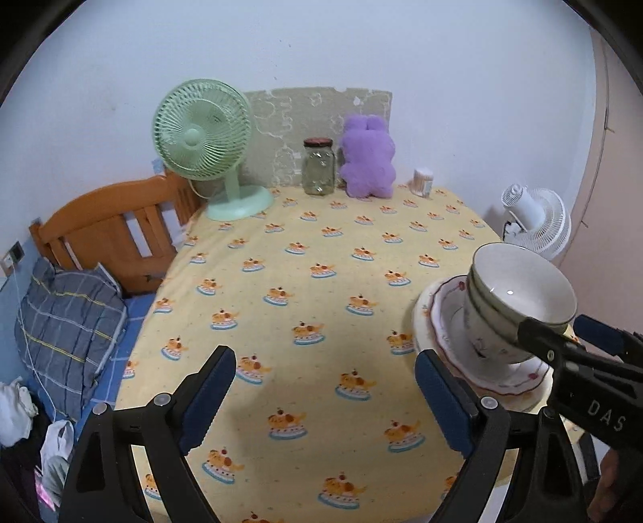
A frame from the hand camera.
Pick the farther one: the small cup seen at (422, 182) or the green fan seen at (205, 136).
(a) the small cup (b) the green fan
(a) the small cup
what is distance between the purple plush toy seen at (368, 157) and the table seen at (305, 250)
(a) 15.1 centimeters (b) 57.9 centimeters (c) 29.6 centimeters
(c) 29.6 centimeters
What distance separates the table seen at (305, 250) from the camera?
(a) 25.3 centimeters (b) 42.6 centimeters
(b) 42.6 centimeters
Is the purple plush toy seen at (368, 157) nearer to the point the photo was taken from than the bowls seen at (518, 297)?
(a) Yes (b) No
(b) No
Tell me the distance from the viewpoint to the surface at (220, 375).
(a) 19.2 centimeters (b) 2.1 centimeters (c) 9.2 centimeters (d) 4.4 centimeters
(c) 9.2 centimeters
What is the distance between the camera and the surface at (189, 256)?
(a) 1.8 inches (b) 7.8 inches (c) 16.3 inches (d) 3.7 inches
(c) 16.3 inches
